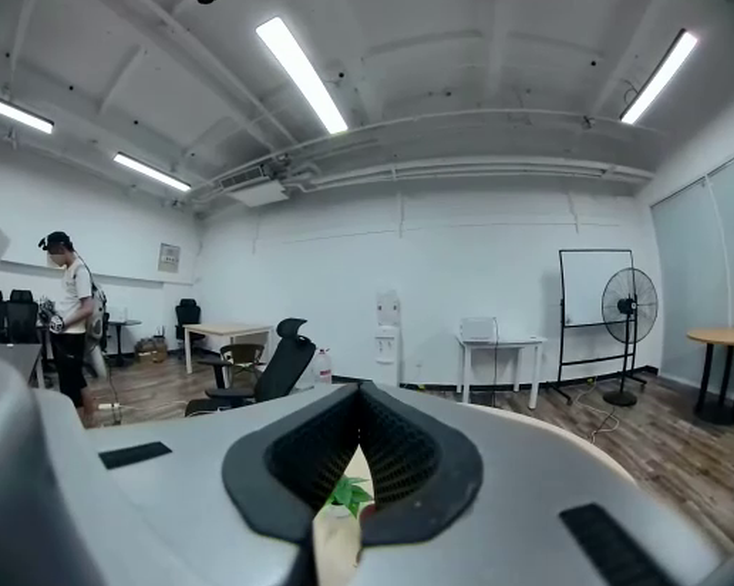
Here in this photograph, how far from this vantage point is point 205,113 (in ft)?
5.608

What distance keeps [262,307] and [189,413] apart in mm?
2406

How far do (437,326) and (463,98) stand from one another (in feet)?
9.718

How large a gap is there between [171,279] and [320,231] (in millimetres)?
3154

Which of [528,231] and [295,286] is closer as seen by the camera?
[528,231]

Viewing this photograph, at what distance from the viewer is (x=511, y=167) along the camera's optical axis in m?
1.985

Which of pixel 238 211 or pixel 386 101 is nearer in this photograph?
pixel 386 101

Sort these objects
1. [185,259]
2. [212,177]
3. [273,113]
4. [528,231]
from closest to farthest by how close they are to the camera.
[273,113] < [528,231] < [212,177] < [185,259]

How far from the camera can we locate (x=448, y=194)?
102.07 inches

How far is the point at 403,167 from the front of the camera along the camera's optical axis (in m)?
2.228

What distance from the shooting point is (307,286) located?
3.039 m

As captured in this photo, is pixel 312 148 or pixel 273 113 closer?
pixel 273 113

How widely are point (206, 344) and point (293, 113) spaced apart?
13.784ft

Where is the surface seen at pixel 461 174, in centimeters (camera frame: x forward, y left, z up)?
(223.3, -114.1, 140.3)

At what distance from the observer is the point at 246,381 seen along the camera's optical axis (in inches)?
101.53

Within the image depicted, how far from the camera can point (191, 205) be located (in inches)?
132.02

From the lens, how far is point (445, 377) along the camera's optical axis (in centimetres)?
250.9

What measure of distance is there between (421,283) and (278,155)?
8.249 feet

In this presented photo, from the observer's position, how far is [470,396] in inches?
90.85

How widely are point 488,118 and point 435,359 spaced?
3.139 meters

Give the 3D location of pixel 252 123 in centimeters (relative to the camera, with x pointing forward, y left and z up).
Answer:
(188.4, 133.2, 196.4)

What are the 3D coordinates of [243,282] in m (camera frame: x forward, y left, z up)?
(3.376, 2.108, 0.163)

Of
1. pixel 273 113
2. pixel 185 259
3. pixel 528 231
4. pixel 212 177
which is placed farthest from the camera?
pixel 185 259
